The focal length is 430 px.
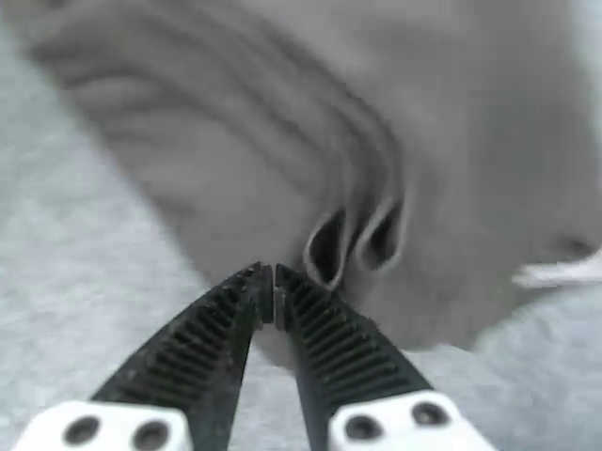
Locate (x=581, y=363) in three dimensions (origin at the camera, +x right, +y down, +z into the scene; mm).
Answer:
(121, 60, 181)

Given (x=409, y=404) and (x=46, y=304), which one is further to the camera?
(x=46, y=304)

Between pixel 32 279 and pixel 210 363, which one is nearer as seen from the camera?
pixel 210 363

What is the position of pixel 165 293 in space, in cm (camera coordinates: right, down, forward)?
(-5.0, 2.8, 16.5)

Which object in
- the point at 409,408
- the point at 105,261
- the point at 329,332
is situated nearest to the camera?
the point at 409,408

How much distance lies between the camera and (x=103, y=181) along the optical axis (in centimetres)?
14.6

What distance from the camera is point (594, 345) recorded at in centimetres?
17.7

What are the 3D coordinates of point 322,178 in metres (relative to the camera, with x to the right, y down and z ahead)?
(0.008, -0.014, 0.137)

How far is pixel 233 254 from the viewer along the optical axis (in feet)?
0.494

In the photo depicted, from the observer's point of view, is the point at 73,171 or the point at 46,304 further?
the point at 46,304

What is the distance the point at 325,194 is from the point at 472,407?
4.97 inches

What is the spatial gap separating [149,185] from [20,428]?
143 mm

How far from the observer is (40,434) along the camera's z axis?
6.9 centimetres

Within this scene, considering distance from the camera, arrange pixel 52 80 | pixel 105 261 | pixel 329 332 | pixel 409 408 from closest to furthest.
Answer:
pixel 409 408 < pixel 329 332 < pixel 52 80 < pixel 105 261

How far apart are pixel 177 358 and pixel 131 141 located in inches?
3.09

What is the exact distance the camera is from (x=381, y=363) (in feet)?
0.298

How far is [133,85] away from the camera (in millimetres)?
133

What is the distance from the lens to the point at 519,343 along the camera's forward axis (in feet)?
0.577

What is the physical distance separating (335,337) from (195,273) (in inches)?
3.06

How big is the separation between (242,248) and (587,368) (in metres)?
0.157

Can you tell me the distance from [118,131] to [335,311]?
9.0 cm

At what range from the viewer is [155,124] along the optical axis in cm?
13.7

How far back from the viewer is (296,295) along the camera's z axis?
118 millimetres
